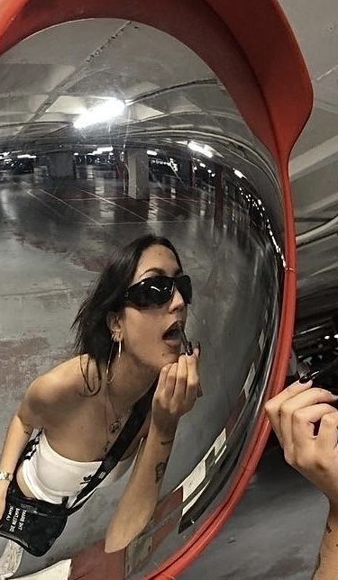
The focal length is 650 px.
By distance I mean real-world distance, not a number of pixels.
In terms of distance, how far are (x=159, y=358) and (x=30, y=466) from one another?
0.12 meters

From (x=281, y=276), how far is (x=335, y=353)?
5.94 ft

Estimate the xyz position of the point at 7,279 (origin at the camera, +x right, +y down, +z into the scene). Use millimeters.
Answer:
(-106, -7, 431)

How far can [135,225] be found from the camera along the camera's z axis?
0.47m

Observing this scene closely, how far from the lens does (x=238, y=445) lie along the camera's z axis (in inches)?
23.4

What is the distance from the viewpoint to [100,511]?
497 millimetres

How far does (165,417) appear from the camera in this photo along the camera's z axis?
0.51 m

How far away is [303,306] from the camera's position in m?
2.91

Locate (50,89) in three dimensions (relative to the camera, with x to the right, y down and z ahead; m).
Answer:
(-0.08, -0.13, 0.44)

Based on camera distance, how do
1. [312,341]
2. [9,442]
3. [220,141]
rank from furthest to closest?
[312,341] → [220,141] → [9,442]

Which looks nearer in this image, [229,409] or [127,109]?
[127,109]

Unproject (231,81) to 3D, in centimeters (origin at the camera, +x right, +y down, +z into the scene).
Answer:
(5, -17, 54)

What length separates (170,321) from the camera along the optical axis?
0.50 meters

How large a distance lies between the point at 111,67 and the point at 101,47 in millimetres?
14

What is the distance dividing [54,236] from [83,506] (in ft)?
0.68

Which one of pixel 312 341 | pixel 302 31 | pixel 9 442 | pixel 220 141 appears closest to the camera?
pixel 9 442

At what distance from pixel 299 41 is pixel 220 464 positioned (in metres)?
0.52

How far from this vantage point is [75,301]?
46cm

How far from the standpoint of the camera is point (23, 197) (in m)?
0.44

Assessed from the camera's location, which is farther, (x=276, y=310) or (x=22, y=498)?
(x=276, y=310)

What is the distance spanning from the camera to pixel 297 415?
555mm

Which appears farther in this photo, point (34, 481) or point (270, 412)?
point (270, 412)

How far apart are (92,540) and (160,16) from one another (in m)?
0.40
